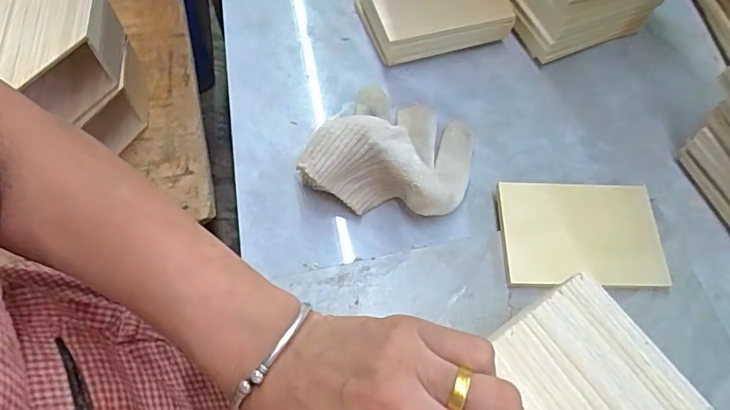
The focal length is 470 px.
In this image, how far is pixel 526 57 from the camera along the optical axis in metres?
0.413

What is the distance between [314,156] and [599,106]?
0.245 meters

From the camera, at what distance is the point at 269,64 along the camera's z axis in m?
0.393

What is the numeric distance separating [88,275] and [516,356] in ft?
0.674

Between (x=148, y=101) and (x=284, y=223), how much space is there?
0.434 metres

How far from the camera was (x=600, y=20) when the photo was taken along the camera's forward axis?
0.387 metres

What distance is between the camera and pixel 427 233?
0.335m

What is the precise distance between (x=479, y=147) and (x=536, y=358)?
0.612ft

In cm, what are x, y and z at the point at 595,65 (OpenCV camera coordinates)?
(19.9, -12.1, 41.0)

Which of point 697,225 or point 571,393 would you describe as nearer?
point 571,393

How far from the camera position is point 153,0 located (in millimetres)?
750

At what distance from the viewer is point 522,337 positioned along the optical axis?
0.222 meters

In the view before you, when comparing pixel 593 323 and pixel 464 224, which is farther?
pixel 464 224

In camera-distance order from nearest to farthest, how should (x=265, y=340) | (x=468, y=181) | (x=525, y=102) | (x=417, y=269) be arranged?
(x=265, y=340)
(x=417, y=269)
(x=468, y=181)
(x=525, y=102)

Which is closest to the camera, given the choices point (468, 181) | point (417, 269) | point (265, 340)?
point (265, 340)

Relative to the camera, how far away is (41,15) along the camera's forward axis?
50.9cm

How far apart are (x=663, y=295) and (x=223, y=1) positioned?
0.412m

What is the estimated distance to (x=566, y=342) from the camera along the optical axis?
22.2 cm

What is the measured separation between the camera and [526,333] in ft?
0.731

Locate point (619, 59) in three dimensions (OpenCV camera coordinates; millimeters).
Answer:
(221, -126, 411)

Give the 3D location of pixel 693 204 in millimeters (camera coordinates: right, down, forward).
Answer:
(252, 0, 364)

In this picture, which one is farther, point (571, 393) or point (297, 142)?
point (297, 142)

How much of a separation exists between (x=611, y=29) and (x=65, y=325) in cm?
46.2
